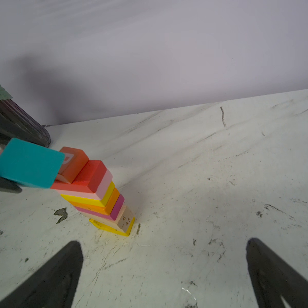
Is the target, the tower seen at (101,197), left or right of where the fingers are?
left
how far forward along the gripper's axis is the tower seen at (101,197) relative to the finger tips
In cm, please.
8.2cm
